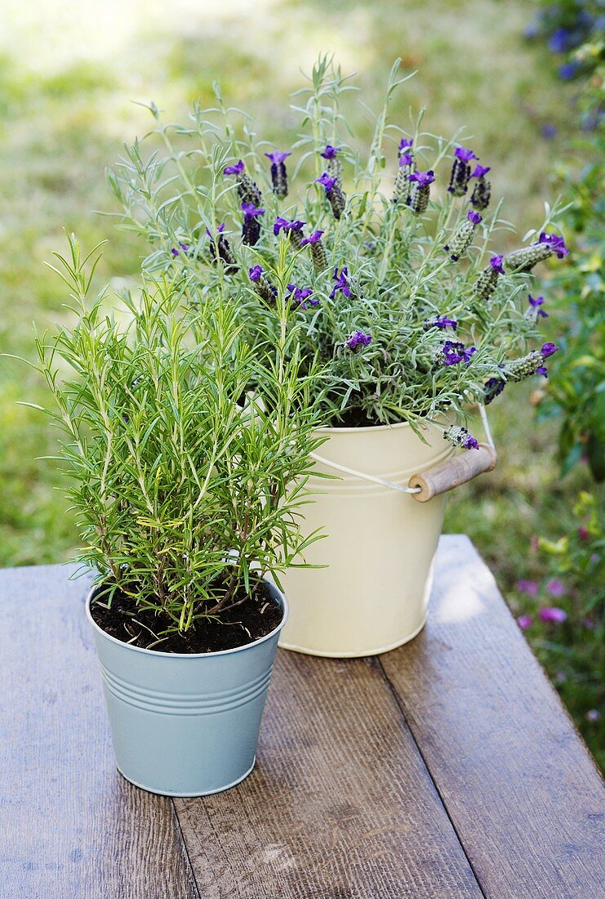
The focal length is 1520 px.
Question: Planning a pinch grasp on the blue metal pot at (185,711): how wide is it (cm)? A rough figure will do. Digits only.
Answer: 16

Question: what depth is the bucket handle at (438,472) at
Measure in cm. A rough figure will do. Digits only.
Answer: 116

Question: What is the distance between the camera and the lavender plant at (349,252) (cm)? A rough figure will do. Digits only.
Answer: 120

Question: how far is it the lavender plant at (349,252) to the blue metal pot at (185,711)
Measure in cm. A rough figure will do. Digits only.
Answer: 38

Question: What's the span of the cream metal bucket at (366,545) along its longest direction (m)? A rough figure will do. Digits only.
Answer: 0.19

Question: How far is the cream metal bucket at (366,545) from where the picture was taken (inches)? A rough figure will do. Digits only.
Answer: 46

